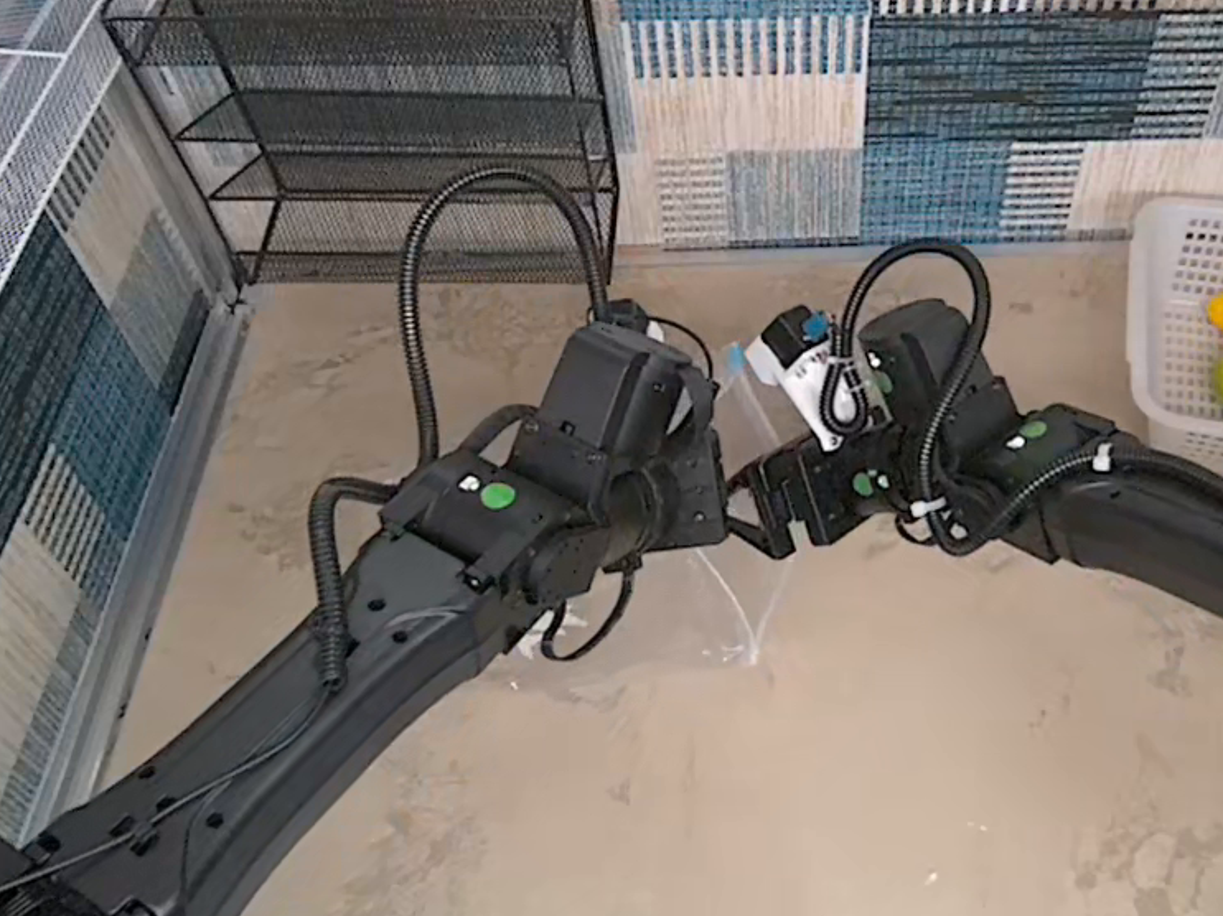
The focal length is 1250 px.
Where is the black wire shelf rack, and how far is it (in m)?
(358, 96), 1.112 m
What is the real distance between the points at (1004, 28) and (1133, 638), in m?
0.52
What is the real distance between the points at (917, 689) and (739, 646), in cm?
22.0
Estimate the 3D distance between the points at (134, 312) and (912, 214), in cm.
72.3
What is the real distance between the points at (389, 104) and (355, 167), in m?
0.09
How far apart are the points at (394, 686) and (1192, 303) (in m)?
0.88
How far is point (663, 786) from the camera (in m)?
0.90
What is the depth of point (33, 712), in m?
0.94
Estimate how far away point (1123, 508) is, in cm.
62.4
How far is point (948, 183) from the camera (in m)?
1.21
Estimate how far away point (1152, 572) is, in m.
0.63
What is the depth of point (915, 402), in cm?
73.5
